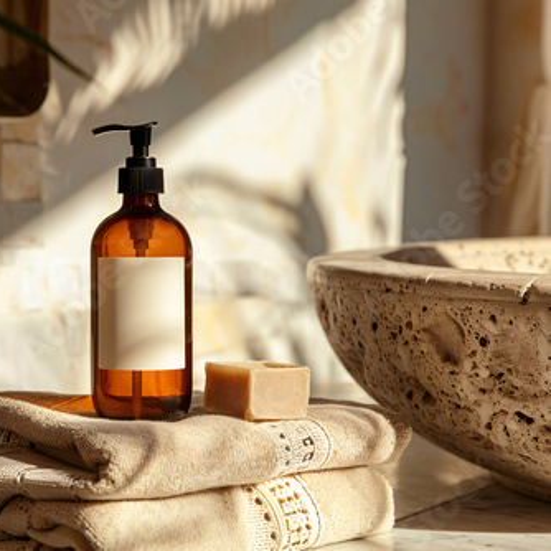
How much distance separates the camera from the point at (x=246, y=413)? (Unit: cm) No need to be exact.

Close to 106 cm.

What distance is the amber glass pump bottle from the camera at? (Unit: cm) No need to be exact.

Looks like 107 cm.

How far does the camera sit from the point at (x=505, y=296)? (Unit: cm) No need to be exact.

Around 107 cm.

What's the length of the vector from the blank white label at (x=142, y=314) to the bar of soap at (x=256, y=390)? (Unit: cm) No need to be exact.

It's about 9 cm.

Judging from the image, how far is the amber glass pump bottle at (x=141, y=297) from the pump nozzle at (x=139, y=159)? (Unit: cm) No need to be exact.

It's about 10 cm.

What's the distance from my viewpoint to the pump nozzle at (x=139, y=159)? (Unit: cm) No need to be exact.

Its depth is about 109 cm.

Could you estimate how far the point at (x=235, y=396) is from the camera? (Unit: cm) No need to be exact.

Close to 107 cm.

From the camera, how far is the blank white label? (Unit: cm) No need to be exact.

That's 107 cm.

